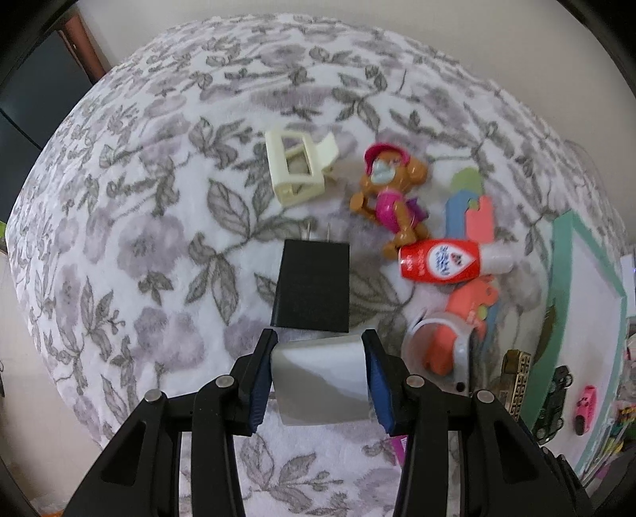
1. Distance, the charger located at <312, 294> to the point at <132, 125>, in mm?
307
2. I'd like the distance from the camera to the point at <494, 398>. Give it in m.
0.059
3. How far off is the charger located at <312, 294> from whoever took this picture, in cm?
12.9
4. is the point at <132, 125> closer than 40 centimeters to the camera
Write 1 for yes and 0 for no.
1
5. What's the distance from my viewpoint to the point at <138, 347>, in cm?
14.4
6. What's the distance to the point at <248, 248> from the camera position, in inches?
6.3
